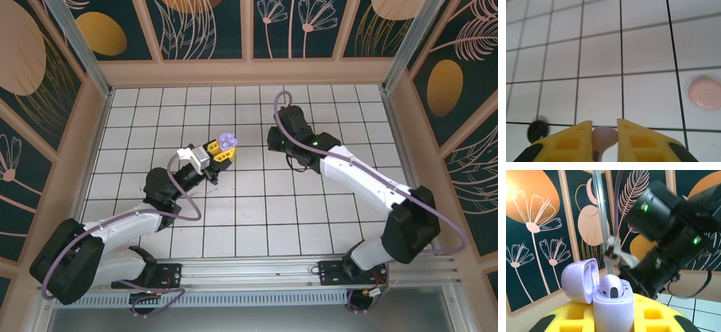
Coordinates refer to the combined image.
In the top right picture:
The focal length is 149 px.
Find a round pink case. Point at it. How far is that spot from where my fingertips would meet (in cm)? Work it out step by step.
Where the fingertips would meet: at (604, 128), depth ≈ 9.3 cm
Round pink case: at (705, 93), depth ≈ 22.5 cm
Ahead = object depth - fingertip depth = 22.5 - 9.3 = 13.2 cm
Right of the fingertips ≈ 15.8 cm
Down from the fingertips ≈ -0.3 cm
Straight-line distance = √(ahead² + right² + down²) = √(13.2² + 15.8² + (-0.3)²) = 20.6 cm
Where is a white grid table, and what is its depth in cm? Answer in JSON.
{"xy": [601, 56], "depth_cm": 32.6}
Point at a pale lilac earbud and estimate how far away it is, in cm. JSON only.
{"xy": [604, 136], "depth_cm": 9.1}
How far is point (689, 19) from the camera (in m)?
0.28
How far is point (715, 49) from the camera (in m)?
0.25
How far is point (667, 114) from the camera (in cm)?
25.0
